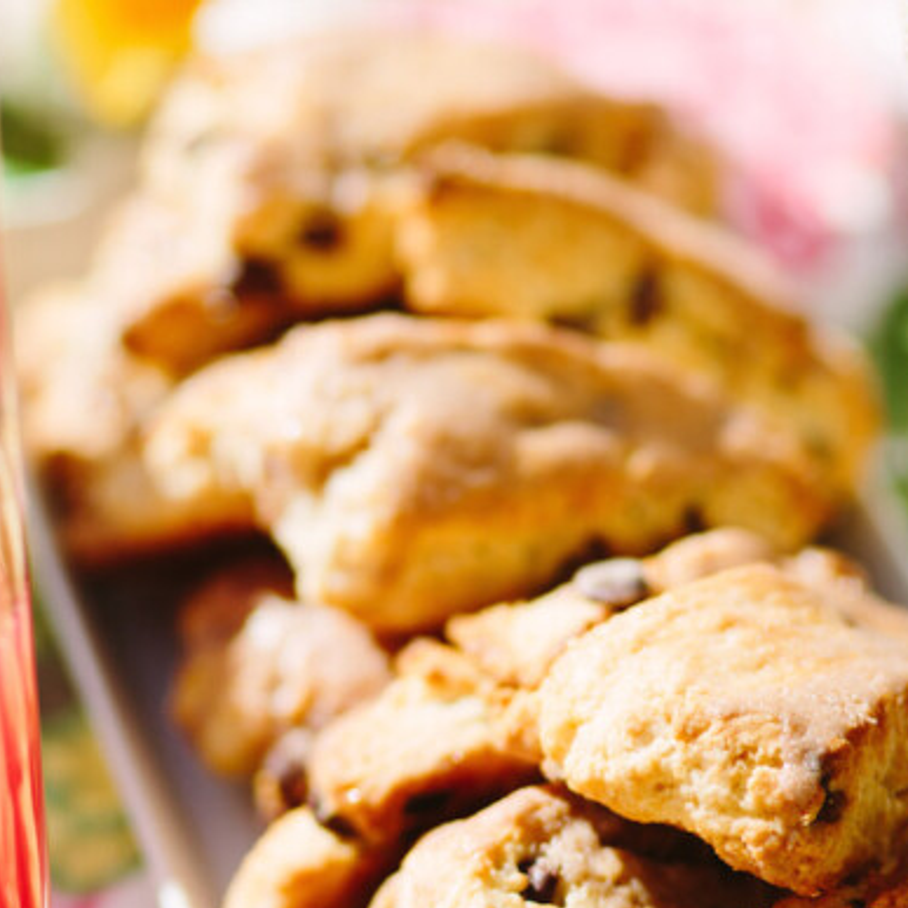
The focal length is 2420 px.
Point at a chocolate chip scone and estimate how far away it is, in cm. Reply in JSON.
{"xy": [468, 461], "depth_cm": 32.6}
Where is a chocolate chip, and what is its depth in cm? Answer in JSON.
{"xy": [285, 775], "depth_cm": 31.4}
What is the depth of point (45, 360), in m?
0.41
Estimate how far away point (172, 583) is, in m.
0.39
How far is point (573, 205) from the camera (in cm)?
37.0
